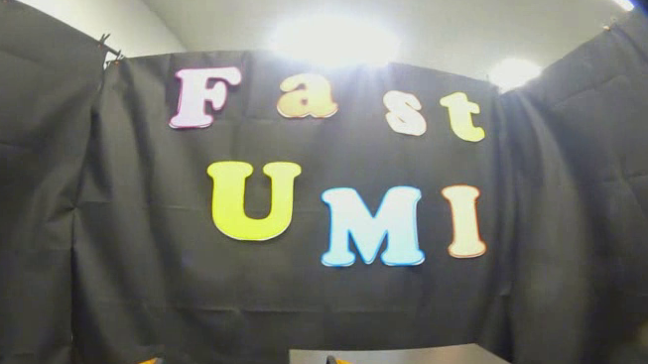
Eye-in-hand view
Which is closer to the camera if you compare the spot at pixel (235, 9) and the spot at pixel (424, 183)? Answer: The spot at pixel (424, 183).
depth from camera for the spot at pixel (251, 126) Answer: 1248 mm.
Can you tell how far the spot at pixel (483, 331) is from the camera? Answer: 1026 mm.
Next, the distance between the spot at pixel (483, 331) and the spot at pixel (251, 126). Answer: 1288 mm.
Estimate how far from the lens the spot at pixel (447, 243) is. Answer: 1140 mm.
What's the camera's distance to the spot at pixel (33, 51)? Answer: 754 mm.
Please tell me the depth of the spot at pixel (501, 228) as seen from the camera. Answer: 1165 mm.
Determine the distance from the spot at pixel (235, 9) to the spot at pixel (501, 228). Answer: 2595 mm.
